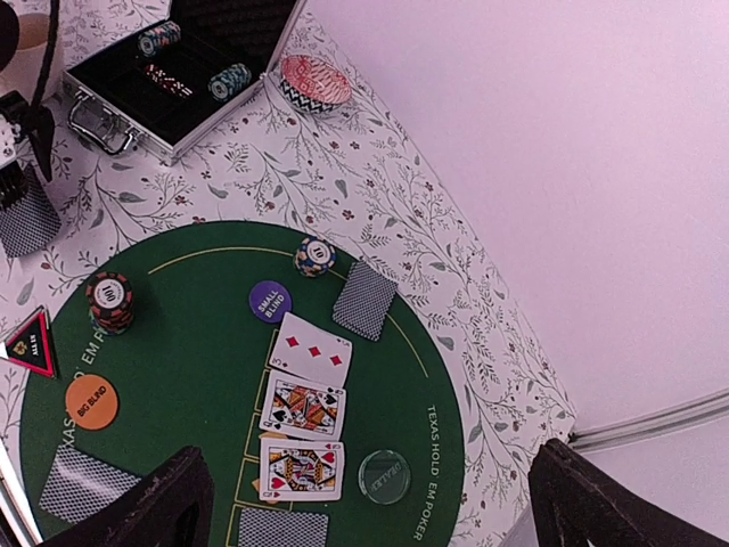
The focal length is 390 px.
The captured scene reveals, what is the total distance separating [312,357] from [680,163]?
52.6 cm

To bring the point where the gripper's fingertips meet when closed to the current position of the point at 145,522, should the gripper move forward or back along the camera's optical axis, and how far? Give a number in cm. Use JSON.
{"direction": "back", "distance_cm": 3.2}

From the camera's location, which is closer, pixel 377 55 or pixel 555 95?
pixel 555 95

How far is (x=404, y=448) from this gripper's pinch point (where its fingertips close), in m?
0.348

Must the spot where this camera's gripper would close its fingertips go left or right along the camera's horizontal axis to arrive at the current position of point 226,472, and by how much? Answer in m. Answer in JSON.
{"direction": "left", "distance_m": 0.127}

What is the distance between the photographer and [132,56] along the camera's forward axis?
41.5 cm

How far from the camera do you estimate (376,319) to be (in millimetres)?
455

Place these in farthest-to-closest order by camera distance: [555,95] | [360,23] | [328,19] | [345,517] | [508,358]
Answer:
[328,19], [360,23], [508,358], [555,95], [345,517]

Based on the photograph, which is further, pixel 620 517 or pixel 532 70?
pixel 532 70

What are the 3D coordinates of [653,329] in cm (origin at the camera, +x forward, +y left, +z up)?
(47.4, -43.5, -8.9)

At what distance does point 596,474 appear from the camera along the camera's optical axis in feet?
0.224

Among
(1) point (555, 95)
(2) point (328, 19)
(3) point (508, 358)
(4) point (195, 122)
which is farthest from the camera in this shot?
(2) point (328, 19)

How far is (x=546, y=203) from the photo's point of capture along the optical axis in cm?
54.8

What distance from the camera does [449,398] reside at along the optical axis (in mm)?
469

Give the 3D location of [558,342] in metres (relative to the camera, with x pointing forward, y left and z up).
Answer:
(0.600, -0.327, -0.121)

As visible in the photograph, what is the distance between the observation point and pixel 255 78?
0.496 meters

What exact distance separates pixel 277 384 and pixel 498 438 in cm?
31.9

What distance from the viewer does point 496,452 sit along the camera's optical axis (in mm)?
472

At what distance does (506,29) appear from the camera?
488 millimetres

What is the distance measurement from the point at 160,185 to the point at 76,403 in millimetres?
250

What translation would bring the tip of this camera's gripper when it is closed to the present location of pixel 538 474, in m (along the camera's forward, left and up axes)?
(-0.001, -0.047, -0.005)

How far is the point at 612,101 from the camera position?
16.72 inches

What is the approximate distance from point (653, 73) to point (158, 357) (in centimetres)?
66.5

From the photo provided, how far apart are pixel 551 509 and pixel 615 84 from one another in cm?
54.3

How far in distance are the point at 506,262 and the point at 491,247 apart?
36 mm

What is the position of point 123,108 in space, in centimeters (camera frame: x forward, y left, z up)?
(36.4, 28.2, 18.8)

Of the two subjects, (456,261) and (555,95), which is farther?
(456,261)
